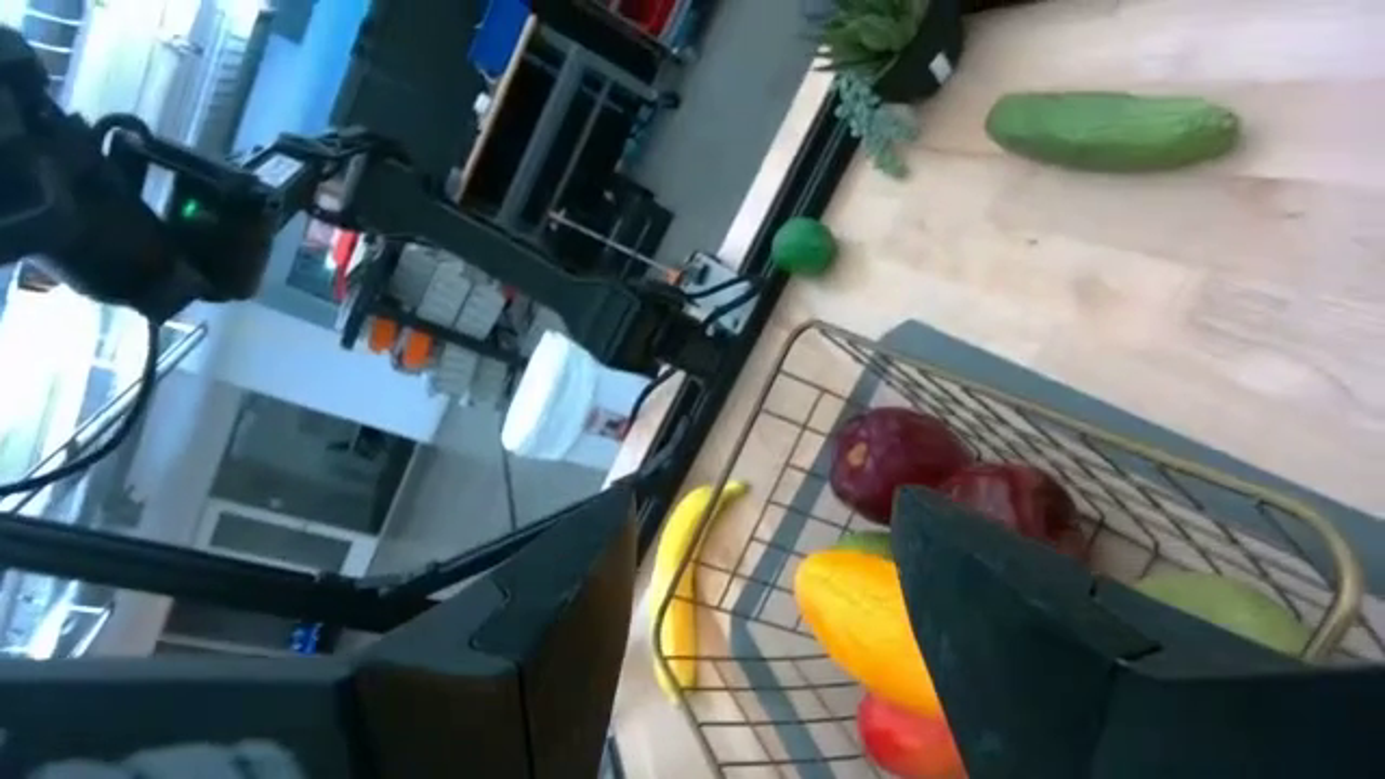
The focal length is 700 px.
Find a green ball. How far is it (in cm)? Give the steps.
Position in the image: (806, 245)
Edge pixels: (773, 245), (836, 245)
Apparent span = 836 - 773 = 63 px
Actual span ≈ 5.5 cm
Distance from the camera = focal length · actual span / apparent span = 700 · 5.5 / 63 = 61.1 cm
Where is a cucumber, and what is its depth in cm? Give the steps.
Position in the image: (1085, 130)
Edge pixels: (987, 133), (1238, 133)
Apparent span = 1238 - 987 = 251 px
Actual span ≈ 14.8 cm
Distance from the camera = focal length · actual span / apparent span = 700 · 14.8 / 251 = 41.3 cm
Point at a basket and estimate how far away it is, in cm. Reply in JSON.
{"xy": [1176, 516], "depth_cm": 31.1}
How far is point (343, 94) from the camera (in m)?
3.872
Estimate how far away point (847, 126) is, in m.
0.645
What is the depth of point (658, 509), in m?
0.731
